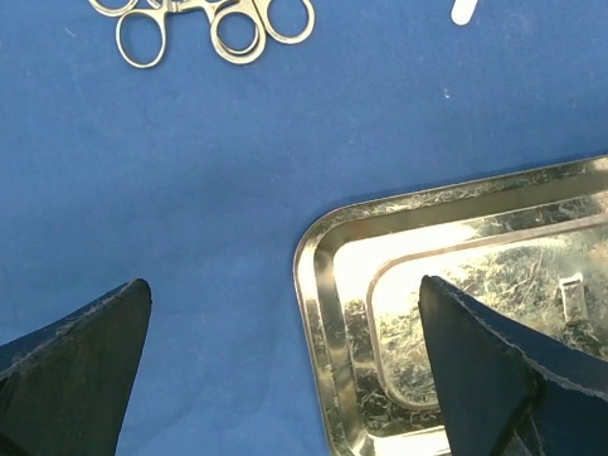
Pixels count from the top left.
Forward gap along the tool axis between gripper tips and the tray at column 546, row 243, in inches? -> 3.2 in
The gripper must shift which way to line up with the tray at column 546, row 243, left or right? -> right
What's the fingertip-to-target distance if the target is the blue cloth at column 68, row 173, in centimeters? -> 16.1 cm
